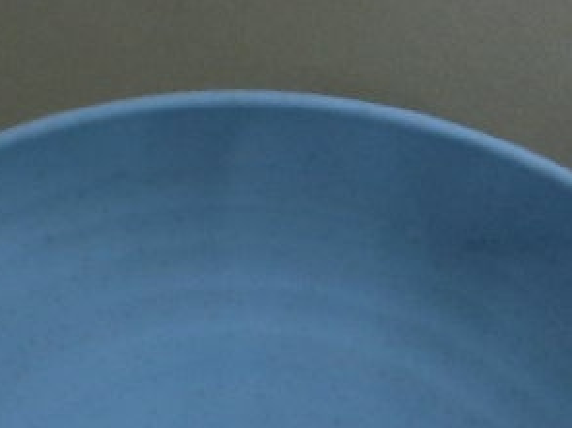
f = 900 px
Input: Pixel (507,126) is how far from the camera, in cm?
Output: about 17.1 cm
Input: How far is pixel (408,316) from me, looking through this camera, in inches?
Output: about 6.3 in
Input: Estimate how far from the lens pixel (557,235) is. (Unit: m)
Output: about 0.151 m
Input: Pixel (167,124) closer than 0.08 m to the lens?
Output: nope
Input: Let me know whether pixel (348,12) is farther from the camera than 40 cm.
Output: nope
